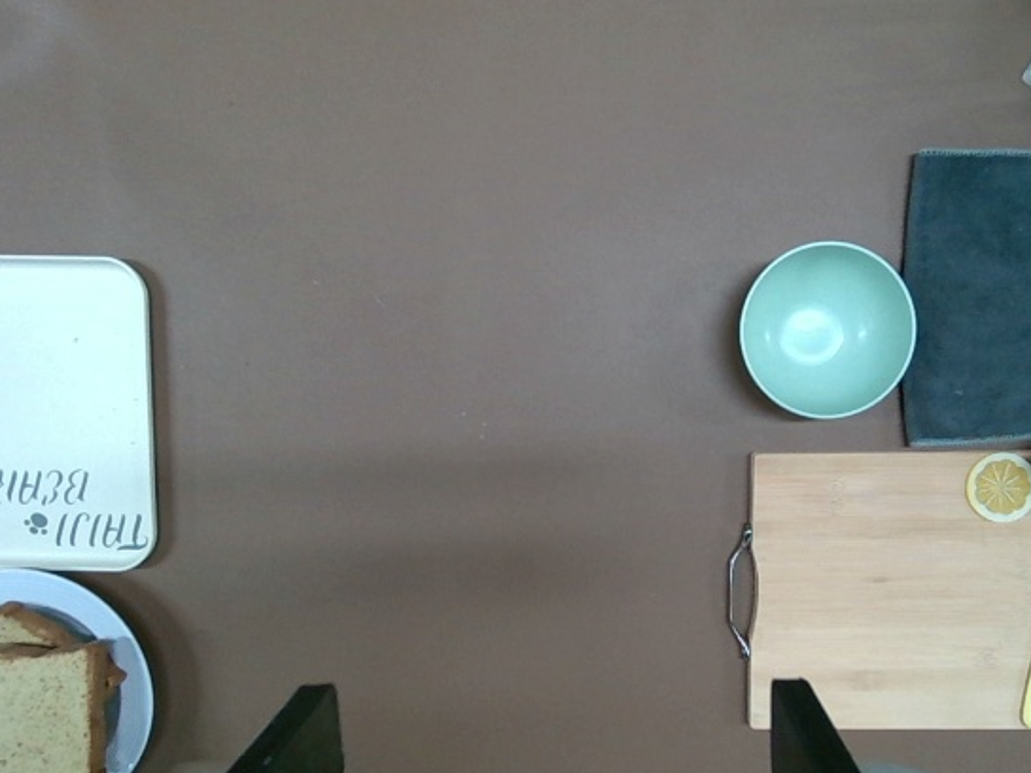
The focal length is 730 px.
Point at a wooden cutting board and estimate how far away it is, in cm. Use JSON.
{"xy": [897, 601], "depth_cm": 60.8}
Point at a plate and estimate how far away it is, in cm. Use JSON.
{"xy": [53, 594], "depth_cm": 60.1}
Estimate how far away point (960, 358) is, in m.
0.599
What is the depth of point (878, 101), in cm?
58.9
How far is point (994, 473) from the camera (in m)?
0.597
